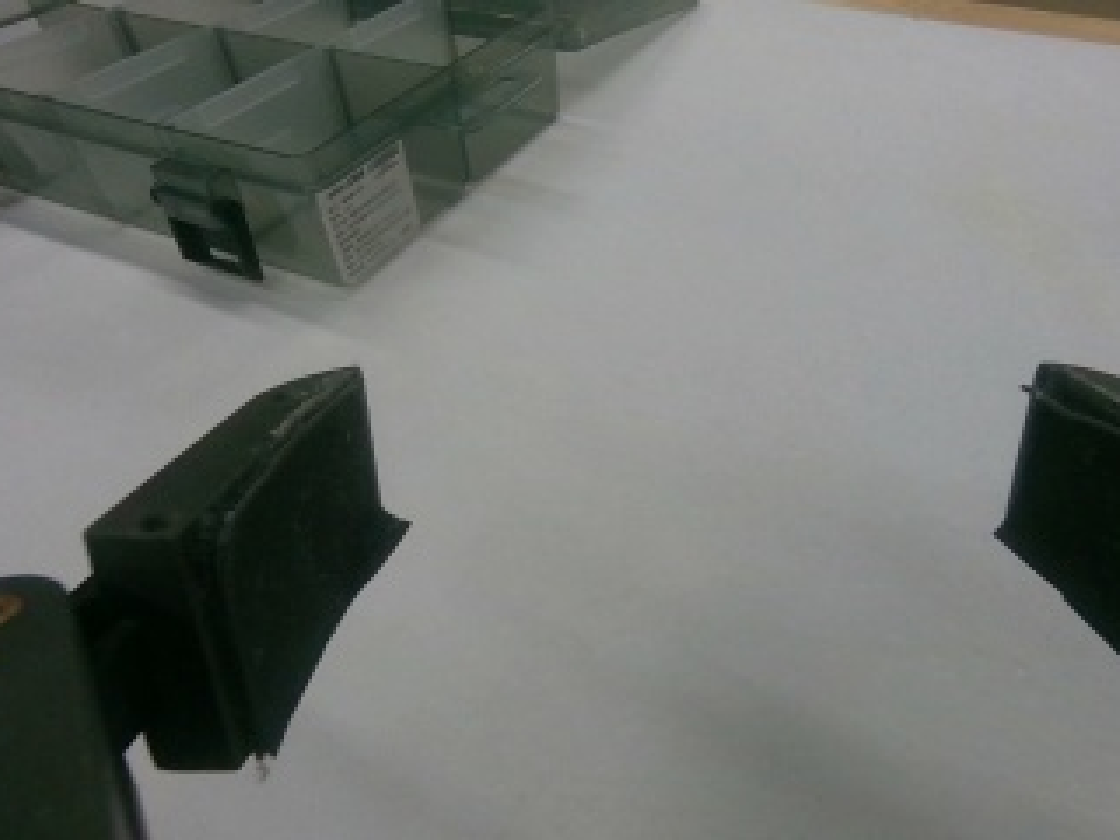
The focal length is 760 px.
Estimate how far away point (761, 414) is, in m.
0.183
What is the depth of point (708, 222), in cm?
24.3
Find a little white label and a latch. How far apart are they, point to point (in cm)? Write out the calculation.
Little white label: at (369, 208), depth ≈ 21.2 cm
Latch: at (194, 190), depth ≈ 20.1 cm
Difference in the image plane ≈ 4.3 cm
Depth difference = 21.2 − 20.1 = 1.1 cm
Total distance = √(difference in the image plane² + depth difference²) = √(4.3² + 1.1²) = 4.4 cm
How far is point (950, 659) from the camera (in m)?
0.139
